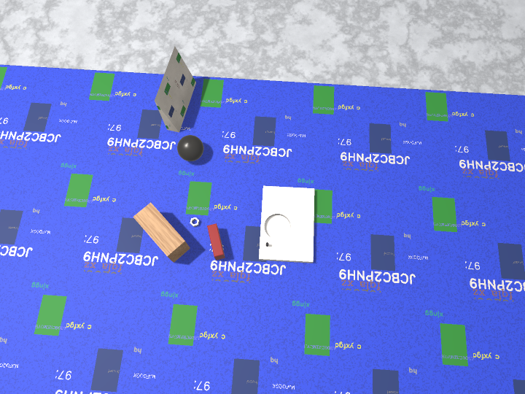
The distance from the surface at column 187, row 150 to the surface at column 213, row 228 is 135 millimetres.
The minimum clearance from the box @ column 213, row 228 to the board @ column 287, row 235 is 53 millimetres.
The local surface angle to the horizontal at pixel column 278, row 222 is 0 deg.
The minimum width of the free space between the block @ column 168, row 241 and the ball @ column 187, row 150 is 93 millimetres.
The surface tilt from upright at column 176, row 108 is 13 deg.
